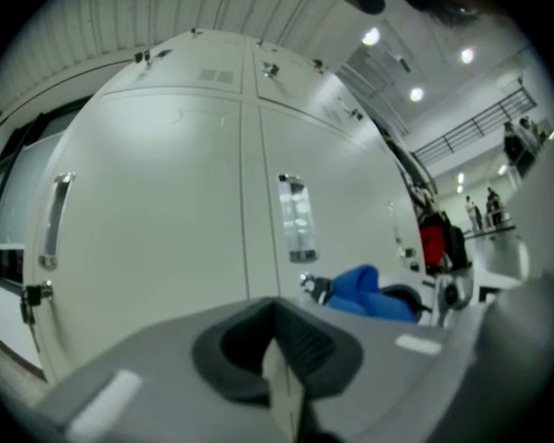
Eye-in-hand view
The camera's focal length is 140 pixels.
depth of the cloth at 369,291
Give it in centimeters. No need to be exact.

Roughly 11 cm.

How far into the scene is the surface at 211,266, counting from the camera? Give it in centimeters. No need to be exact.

Roughly 11 cm.

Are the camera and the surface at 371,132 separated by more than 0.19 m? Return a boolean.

True

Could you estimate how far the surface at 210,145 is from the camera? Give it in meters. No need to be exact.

Roughly 0.14 m.

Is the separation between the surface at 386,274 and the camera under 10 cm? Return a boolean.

False

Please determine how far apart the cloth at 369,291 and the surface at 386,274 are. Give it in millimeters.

Roughly 166 mm.

